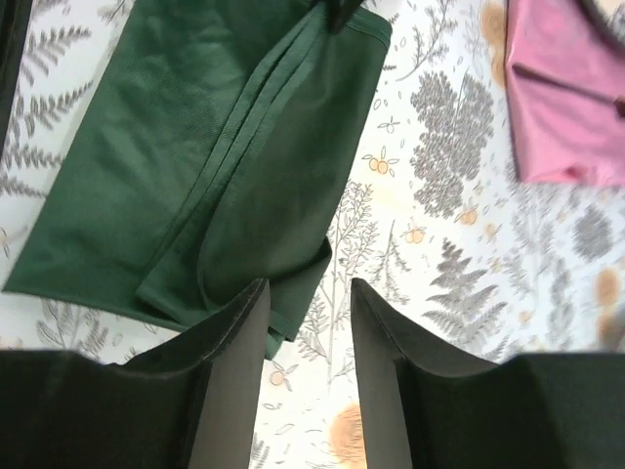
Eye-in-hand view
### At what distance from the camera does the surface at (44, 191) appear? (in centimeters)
20.5 cm

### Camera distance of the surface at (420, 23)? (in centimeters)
31.0 cm

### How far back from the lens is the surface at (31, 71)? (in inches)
8.1 in

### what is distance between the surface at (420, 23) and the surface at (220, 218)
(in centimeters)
23.2 cm

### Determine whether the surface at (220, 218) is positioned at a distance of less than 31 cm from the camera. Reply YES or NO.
YES

